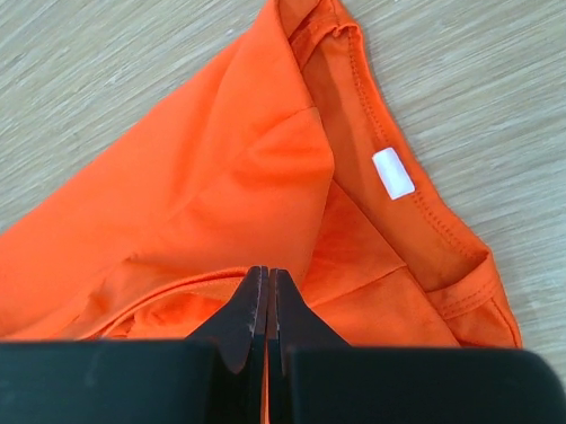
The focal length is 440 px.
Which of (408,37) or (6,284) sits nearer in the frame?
(408,37)

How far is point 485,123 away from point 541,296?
0.289 ft

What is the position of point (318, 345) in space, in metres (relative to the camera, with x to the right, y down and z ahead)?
(0.007, 0.025, 0.082)

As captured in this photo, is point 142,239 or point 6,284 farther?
point 6,284

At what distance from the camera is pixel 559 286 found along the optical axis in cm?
20.7

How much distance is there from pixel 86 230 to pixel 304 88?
8.06 inches

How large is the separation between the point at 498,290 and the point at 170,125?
0.721 feet

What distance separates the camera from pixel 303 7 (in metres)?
0.25

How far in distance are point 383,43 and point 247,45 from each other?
0.247 ft

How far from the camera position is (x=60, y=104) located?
0.35 metres

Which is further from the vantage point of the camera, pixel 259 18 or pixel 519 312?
pixel 259 18

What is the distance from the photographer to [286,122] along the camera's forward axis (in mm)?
240

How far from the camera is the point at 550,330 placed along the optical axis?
209 mm

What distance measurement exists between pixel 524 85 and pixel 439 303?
0.11 metres

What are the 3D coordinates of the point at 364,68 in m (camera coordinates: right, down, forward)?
(0.044, -0.077, 0.241)

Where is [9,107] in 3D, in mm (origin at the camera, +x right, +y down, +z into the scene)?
(-236, -90, 376)

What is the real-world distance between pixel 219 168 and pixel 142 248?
8.2 cm

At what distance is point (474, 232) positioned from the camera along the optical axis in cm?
22.2

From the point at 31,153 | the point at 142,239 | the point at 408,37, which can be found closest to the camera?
the point at 408,37

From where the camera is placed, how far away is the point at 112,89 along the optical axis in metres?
0.33

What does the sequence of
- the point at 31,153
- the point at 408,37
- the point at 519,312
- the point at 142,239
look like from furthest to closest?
the point at 31,153 → the point at 142,239 → the point at 408,37 → the point at 519,312

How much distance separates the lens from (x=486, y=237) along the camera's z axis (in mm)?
221

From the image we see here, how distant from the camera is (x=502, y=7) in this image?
21.9cm
